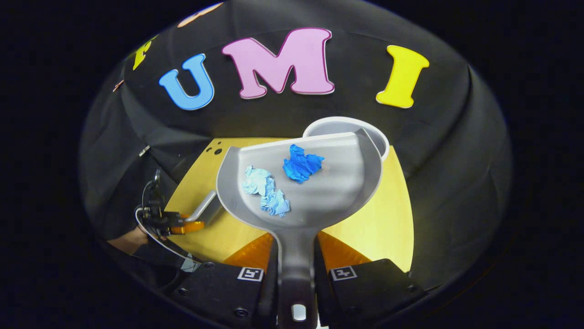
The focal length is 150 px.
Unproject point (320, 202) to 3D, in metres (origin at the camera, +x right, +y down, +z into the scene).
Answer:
(0.032, 0.046, 0.164)

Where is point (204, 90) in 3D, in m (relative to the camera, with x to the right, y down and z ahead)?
(-0.375, -0.374, 0.452)

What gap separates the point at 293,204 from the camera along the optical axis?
0.557 ft

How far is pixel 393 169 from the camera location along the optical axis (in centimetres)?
51.1

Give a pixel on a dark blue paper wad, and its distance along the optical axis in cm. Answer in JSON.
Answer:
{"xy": [302, 164], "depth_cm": 18.7}

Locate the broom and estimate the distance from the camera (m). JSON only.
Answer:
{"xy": [205, 208], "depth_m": 0.338}

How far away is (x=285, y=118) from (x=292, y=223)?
528 mm

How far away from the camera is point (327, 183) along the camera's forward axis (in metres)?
0.17

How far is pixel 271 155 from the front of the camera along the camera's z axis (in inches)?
8.19

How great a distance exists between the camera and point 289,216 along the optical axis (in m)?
0.16

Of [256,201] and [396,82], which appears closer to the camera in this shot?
[256,201]

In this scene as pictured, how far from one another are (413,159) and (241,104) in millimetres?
935

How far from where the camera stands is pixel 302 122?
594mm

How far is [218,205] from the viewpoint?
38.0cm

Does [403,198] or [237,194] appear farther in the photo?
[403,198]

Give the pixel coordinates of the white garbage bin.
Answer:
[360, 125]

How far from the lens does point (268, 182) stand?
0.617 ft

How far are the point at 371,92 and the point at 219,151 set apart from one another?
832 mm

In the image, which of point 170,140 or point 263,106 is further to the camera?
point 170,140

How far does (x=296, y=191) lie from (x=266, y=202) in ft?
0.14

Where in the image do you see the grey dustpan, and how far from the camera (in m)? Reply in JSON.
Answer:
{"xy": [337, 183], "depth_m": 0.171}
